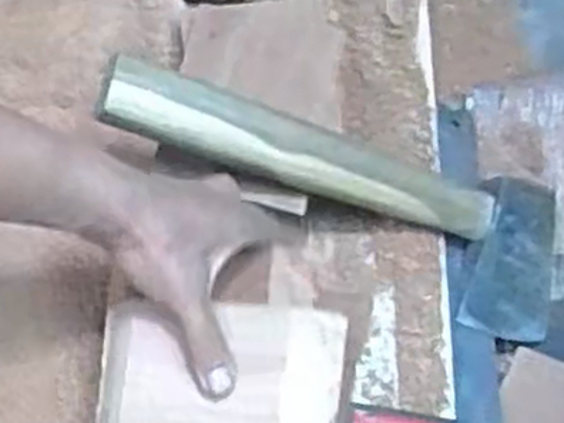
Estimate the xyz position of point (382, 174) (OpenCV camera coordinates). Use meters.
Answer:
(0.067, -0.024, 0.693)

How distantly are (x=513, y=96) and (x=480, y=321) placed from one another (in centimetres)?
19.4

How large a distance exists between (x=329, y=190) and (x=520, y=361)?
19.1 centimetres

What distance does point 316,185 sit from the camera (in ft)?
2.24

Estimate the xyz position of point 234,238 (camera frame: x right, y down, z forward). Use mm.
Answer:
(-29, 16, 606)

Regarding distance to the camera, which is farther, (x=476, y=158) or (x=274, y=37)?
(x=476, y=158)

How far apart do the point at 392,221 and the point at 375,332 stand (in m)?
0.08

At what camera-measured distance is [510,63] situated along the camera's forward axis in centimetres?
84.6

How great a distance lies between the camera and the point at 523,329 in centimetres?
74.6

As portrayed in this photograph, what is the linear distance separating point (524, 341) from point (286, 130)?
237 mm

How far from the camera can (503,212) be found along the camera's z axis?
74.3 centimetres

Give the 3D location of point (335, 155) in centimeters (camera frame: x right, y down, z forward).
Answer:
(3.5, -3.7, 68.1)

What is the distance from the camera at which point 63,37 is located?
800 millimetres

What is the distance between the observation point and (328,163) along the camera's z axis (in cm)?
67.9

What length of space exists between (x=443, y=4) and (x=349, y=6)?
9.3 cm

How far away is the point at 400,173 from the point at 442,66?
19.5 centimetres

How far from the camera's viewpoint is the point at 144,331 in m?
0.60

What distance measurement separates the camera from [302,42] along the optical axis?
737mm

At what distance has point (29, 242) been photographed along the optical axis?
0.71 metres
